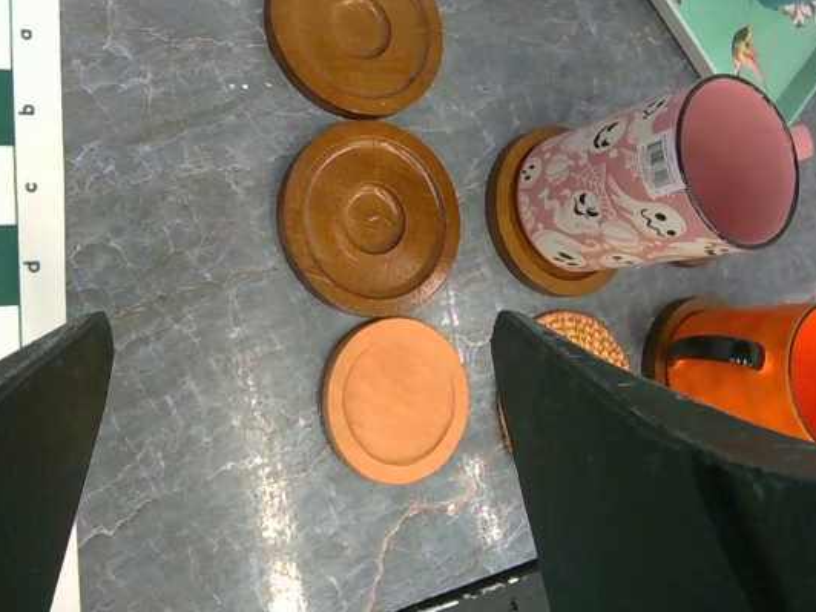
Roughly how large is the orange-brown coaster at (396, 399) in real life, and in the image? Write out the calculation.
Real span ≈ 8.9 cm
Edge pixels: (394, 318), (394, 483)
Span in the image = 483 - 318 = 165 px
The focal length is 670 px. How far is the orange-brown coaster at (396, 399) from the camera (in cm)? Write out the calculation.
Distance = focal length · real span / span in the image = 670 · 8.9 / 165 = 36.1 cm
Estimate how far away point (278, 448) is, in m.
0.341
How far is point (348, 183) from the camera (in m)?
0.366
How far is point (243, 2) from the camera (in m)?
0.364
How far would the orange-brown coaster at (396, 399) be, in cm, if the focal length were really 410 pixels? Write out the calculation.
Distance = focal length · real span / span in the image = 410 · 8.9 / 165 = 22.1 cm
